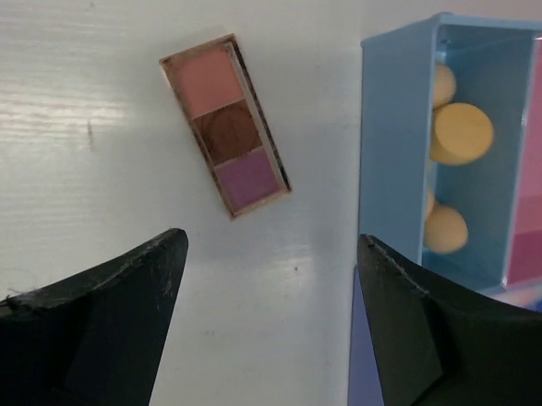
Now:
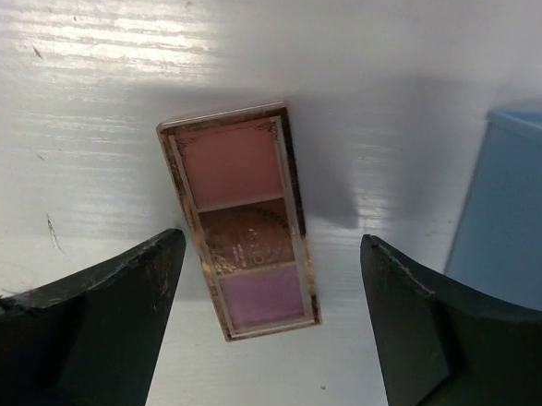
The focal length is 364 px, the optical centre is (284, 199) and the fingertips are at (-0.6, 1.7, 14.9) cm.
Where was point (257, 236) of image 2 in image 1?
[234, 128]
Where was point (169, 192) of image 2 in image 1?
[171, 107]
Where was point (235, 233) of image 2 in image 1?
[221, 128]
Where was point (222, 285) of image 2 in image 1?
[219, 173]
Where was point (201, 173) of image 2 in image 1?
[192, 87]
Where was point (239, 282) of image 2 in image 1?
[230, 169]
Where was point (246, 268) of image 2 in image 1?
[232, 156]
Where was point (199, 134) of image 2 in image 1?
[185, 60]
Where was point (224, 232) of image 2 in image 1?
[213, 128]
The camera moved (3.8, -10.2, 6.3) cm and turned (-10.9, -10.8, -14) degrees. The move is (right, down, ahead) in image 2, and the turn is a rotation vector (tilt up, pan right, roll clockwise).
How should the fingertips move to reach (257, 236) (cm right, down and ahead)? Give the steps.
Same point in image 1: (234, 128)
Lens distortion: small
With the camera's turn undone = (234, 128) rotated by (10.9, 10.8, 14) degrees = (330, 51)
Shift in y = 51 − 236 = -185 px
Pixels from centre = 51 − 199 = -148 px
Depth = (focal length × move down − pixels from centre × move ahead) ÷ shift = (364 × (-10.2) − (-148) × 6.3) ÷ (-185) = (-3712.8 − (-932.4)) ÷ (-185) = -2780.4 ÷ (-185) = 15.0 cm
Right of the camera = (x − centre x) × depth ÷ focal length = (257 − 284) × 15.0 ÷ 364 = -1.1 cm
Down from the camera = (y − centre y) × depth ÷ focal length = (236 − 199) × 15.0 ÷ 364 = 1.5 cm
Offset = (right, down, depth) − fingertips = (-1.1, 1.5, 15.0) − (-0.6, 1.7, 14.9) = (-0.5, -0.2, 0.1) cm
Between the fingers? yes
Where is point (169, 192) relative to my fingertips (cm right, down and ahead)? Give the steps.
Same point in image 1: (171, 107)
Lens distortion: small
With the camera's turn undone = (171, 107) rotated by (10.9, 10.8, 14) degrees = (272, 16)
Shift in y = 16 − 192 = -176 px
Pixels from centre = 16 − 199 = -183 px
Depth = (focal length × move down − pixels from centre × move ahead) ÷ shift = (364 × (-10.2) − (-183) × 6.3) ÷ (-176) = (-3712.8 − (-1152.9)) ÷ (-176) = -2559.9 ÷ (-176) = 14.5 cm
Right of the camera = (x − centre x) × depth ÷ focal length = (169 − 284) × 14.5 ÷ 364 = -4.6 cm
Down from the camera = (y − centre y) × depth ÷ focal length = (192 − 199) × 14.5 ÷ 364 = -0.3 cm
Offset = (right, down, depth) − fingertips = (-4.6, -0.3, 14.5) − (-0.6, 1.7, 14.9) = (-4.0, -2.0, -0.4) cm
Between the fingers? maybe
